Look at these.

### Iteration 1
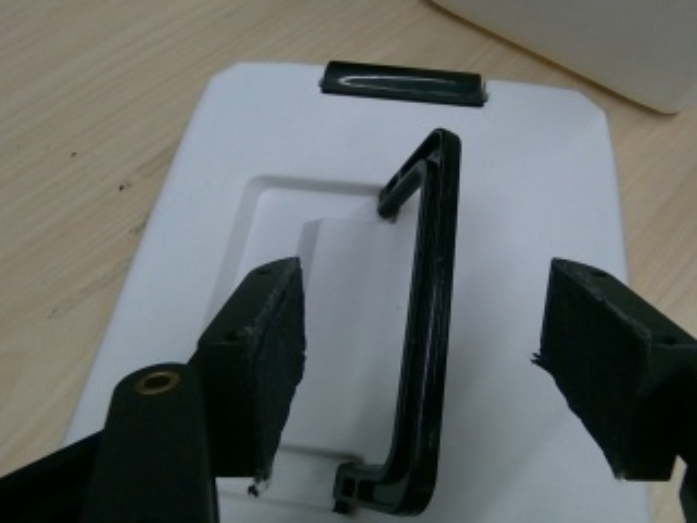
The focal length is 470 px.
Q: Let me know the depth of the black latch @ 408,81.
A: 0.198 metres.

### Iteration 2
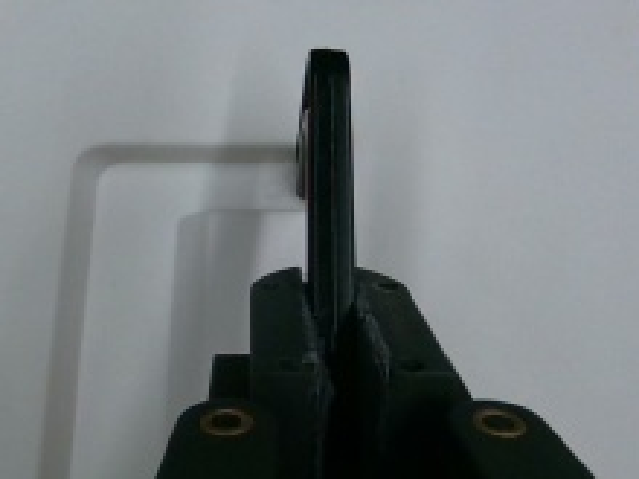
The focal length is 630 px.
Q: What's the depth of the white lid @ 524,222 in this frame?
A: 0.135 metres.
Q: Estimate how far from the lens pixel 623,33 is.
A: 0.155 metres.
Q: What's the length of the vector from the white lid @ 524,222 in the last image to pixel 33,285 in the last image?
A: 0.102 metres.
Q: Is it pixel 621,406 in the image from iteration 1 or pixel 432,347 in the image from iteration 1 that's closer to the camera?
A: Pixel 621,406 in the image from iteration 1.
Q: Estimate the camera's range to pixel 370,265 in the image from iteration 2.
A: 0.132 metres.
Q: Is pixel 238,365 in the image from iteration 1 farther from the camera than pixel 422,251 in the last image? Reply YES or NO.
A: NO.
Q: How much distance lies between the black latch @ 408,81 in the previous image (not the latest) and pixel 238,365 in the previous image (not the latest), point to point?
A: 0.162 metres.
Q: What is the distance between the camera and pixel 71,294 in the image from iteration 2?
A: 0.126 metres.
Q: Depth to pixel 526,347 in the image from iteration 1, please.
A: 0.153 metres.
